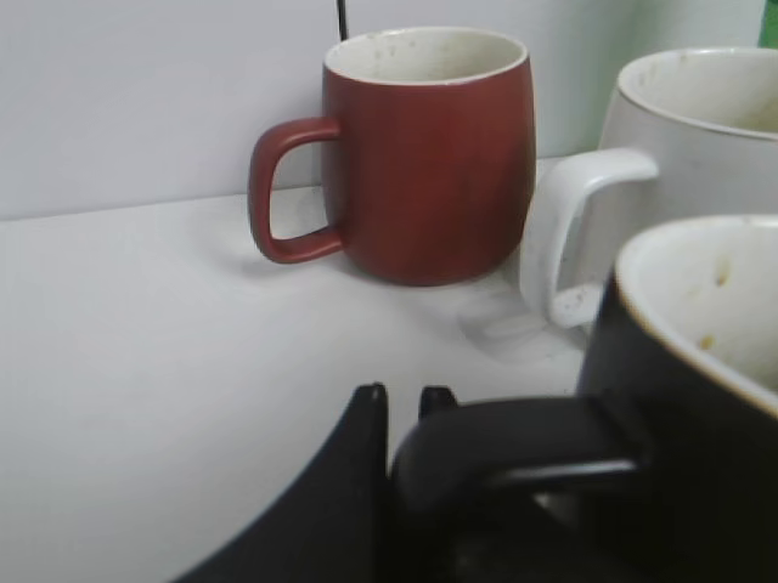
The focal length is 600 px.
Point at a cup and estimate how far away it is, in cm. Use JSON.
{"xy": [426, 130], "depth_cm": 20.3}
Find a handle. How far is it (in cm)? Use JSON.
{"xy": [298, 132], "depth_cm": 21.3}
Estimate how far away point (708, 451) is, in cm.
6.1
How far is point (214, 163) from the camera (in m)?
0.313
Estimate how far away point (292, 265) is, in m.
0.262
